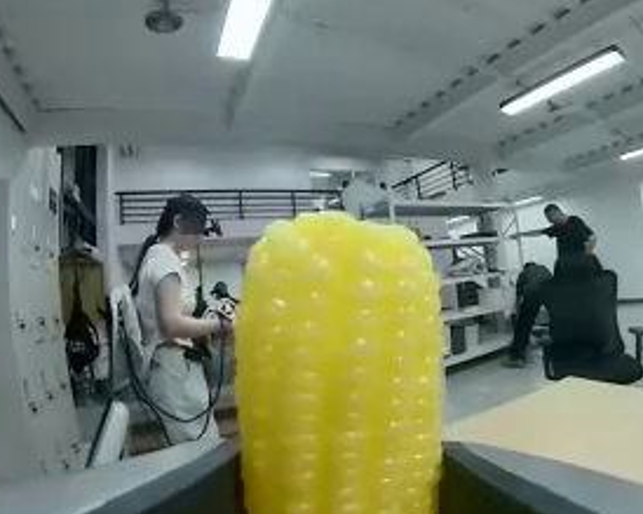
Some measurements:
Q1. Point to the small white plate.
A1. Not found

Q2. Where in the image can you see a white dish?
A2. White dish not visible

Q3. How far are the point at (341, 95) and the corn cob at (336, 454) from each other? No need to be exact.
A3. 3.4 m

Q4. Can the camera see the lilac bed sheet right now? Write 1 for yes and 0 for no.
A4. 0

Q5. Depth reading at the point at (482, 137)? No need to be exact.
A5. 4.2 m

